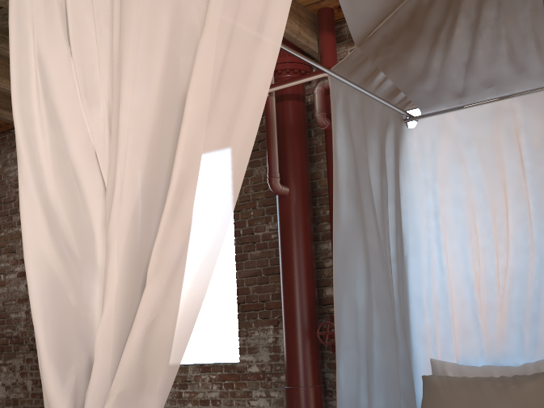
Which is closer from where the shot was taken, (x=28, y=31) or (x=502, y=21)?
(x=28, y=31)

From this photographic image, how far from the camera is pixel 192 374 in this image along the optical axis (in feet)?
18.9

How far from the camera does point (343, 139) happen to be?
294cm

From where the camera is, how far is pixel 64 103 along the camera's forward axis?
1.55 meters

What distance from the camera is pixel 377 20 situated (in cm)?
278

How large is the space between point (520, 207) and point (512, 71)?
0.60m

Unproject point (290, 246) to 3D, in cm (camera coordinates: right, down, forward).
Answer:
(13, 30, 501)

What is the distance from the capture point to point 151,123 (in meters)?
1.37

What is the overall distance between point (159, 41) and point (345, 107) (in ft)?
5.56

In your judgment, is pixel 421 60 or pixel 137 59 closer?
pixel 137 59

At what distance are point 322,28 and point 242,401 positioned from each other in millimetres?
2847

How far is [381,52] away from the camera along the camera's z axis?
2959mm

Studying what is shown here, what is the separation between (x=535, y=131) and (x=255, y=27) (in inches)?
87.6

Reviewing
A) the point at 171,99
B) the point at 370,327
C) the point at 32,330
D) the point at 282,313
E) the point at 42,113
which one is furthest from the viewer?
the point at 32,330

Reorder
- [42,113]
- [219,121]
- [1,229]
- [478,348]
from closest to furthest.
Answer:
[219,121] → [42,113] → [478,348] → [1,229]

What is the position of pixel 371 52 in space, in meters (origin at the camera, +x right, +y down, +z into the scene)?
(0.40, -0.61, 2.91)

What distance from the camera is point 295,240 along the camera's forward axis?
500 cm

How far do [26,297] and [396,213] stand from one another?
16.1 ft

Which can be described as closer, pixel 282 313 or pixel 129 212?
pixel 129 212

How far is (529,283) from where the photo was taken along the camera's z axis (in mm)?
3080

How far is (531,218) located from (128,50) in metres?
2.25

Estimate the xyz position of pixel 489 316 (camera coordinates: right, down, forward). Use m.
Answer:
(0.98, 0.50, 3.15)

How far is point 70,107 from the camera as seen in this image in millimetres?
1545
